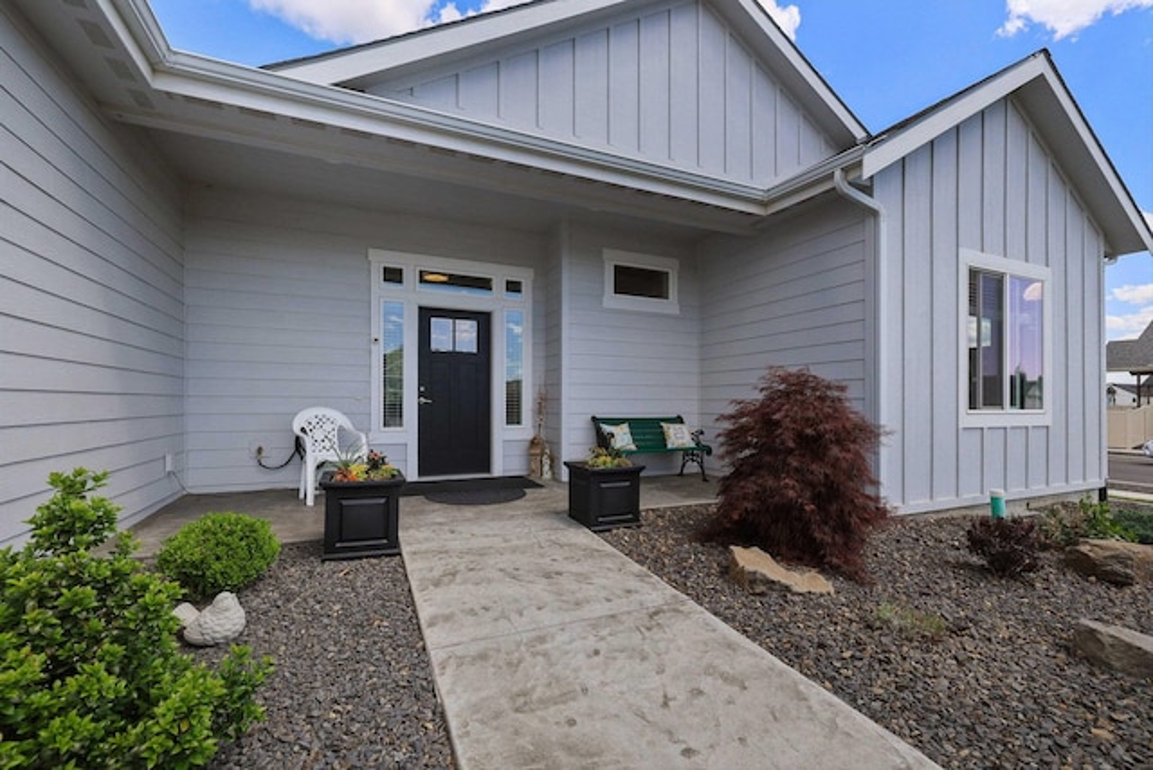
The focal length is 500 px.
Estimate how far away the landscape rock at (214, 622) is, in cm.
214.1
